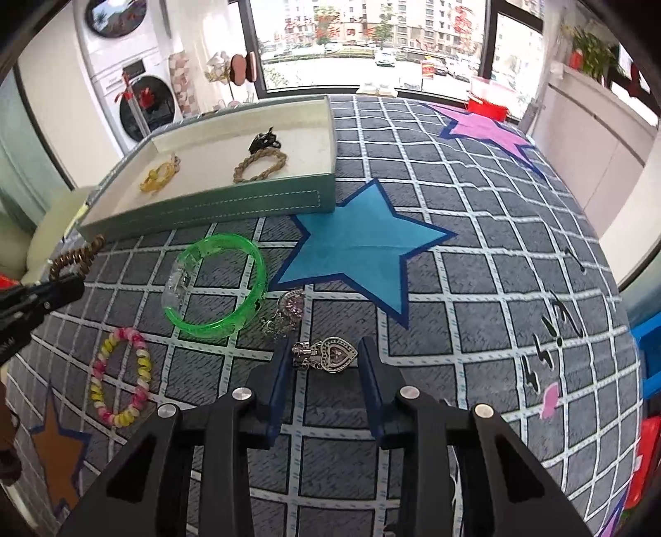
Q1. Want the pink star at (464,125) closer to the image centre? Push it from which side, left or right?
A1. right

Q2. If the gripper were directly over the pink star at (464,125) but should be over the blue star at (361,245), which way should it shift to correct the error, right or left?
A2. left

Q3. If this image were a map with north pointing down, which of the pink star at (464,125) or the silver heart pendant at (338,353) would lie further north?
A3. the silver heart pendant

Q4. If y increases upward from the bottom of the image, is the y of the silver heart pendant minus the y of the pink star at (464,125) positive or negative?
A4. negative

